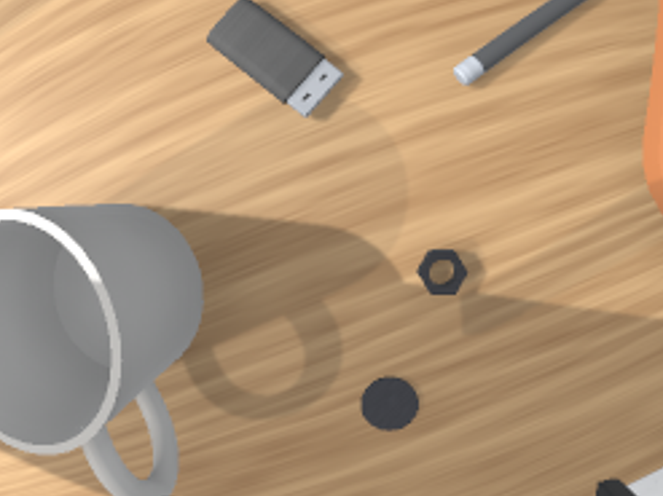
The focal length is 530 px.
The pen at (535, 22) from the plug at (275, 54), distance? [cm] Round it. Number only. 10
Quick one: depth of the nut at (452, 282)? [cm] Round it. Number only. 19
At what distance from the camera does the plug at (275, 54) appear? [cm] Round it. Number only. 18
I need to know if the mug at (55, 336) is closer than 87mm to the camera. no
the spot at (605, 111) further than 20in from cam no
